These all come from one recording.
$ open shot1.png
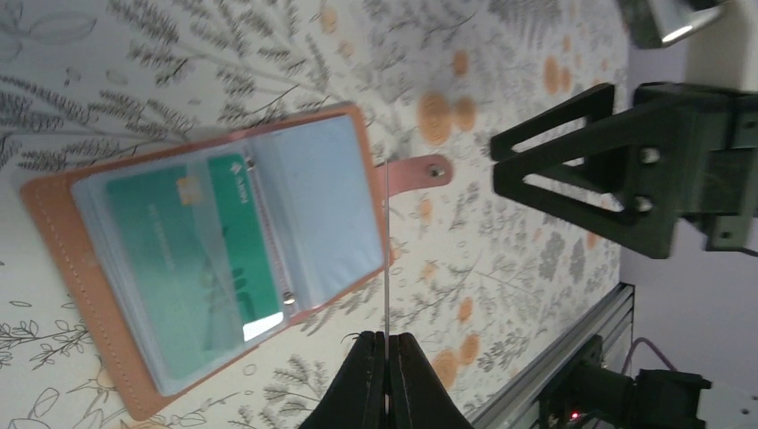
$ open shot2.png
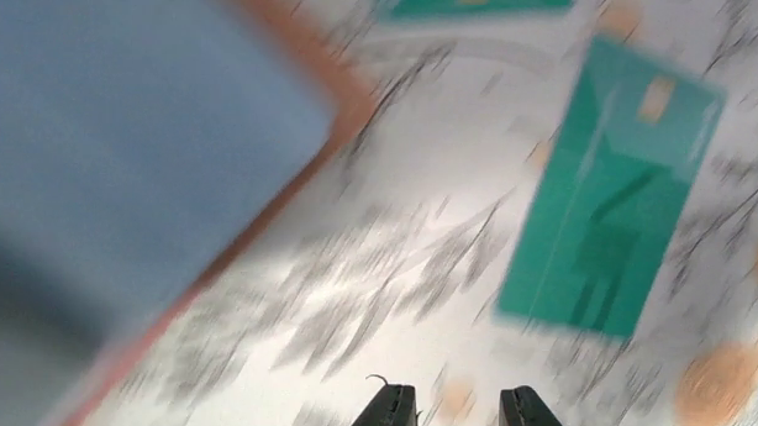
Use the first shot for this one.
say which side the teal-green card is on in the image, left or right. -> left
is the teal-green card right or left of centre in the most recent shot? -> right
